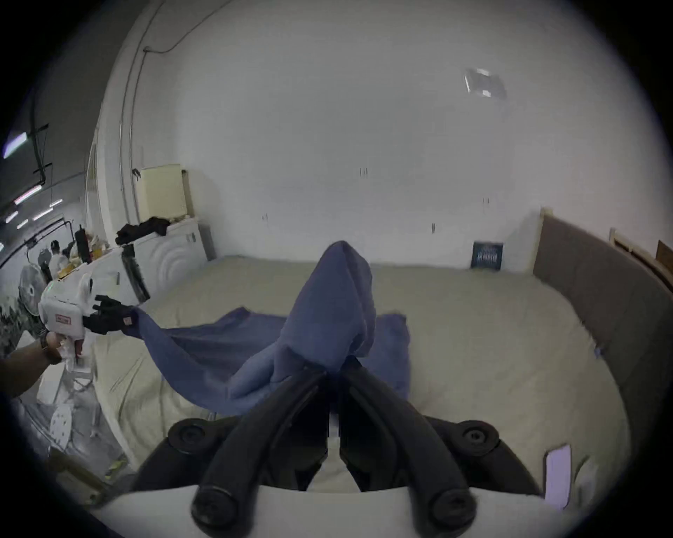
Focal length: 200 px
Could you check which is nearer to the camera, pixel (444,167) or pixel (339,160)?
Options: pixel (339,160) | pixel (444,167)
pixel (444,167)
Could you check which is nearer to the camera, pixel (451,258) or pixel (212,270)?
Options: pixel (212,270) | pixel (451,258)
pixel (451,258)
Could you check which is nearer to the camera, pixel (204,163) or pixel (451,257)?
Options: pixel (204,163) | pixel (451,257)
pixel (451,257)
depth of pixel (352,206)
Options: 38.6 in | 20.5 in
38.6 in
